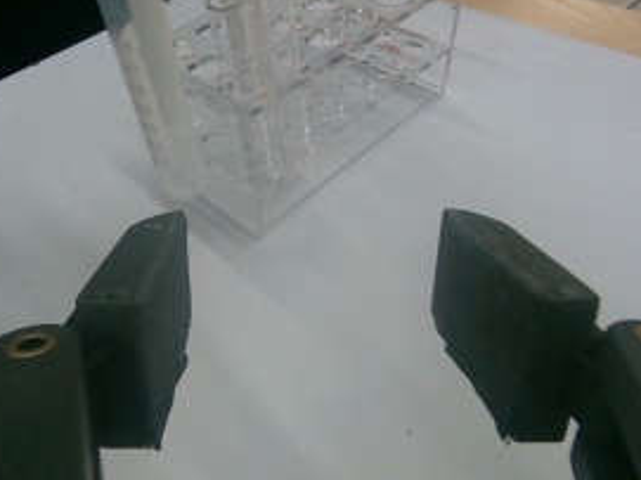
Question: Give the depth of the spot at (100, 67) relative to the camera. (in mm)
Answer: Close to 365mm.

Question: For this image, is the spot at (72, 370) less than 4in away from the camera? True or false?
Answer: true

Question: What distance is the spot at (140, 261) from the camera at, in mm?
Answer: 83mm.

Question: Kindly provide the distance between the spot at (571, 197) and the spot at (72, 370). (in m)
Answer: They're about 0.251m apart.

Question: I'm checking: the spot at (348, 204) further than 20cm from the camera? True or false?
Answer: true

